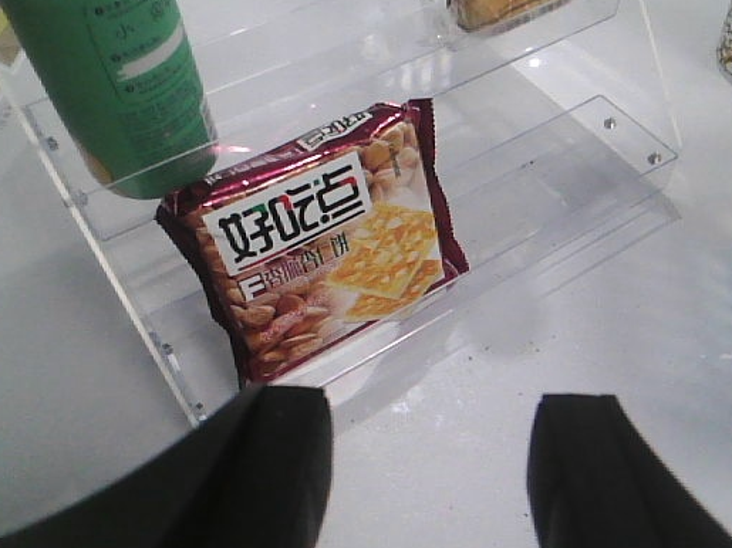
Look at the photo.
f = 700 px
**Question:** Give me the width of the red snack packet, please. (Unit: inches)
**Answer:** 5.3 inches.

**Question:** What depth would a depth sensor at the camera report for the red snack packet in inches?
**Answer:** 13.8 inches.

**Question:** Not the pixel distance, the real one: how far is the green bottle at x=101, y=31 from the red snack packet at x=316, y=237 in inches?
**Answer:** 5.0 inches.

